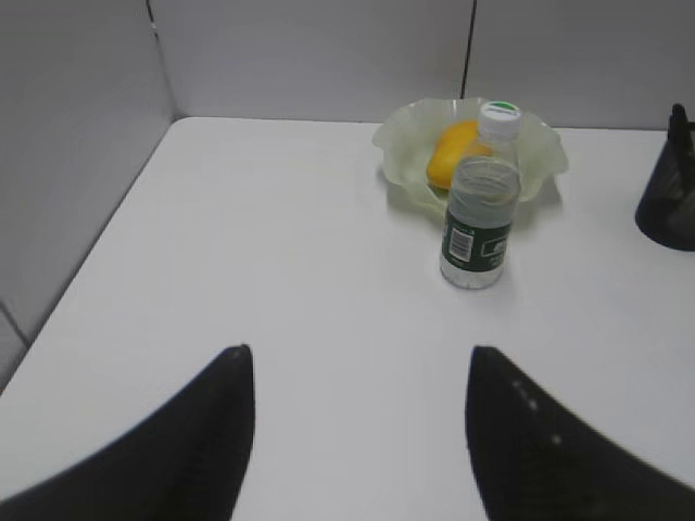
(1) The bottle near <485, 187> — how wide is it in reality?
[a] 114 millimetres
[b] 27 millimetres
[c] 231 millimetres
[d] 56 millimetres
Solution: d
